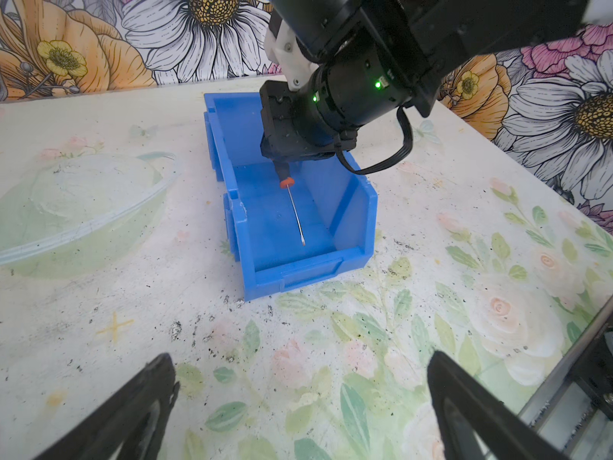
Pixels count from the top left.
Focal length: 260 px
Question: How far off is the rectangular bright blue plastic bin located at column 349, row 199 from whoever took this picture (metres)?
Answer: About 0.318m.

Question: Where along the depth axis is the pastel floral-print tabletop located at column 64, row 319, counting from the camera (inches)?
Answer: About 10.5in.

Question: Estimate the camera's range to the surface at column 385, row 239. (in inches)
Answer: About 15.7in.

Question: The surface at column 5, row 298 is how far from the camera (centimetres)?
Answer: About 26.7cm.

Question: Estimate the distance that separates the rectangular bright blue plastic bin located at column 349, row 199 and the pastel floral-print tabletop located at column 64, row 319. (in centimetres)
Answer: About 33.1cm.

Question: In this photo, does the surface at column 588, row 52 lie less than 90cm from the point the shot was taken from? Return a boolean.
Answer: True

